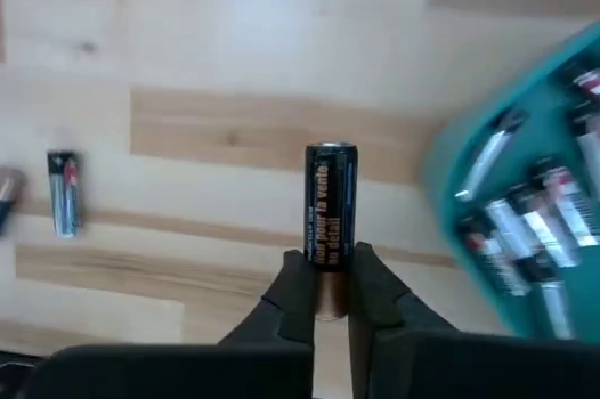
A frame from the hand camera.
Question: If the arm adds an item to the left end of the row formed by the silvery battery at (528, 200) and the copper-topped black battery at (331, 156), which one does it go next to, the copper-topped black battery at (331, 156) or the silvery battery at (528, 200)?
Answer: The copper-topped black battery.

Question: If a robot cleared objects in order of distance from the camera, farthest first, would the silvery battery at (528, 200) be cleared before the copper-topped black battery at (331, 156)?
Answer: Yes.

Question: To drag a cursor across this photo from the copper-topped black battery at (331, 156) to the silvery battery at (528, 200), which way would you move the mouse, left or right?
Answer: Right.

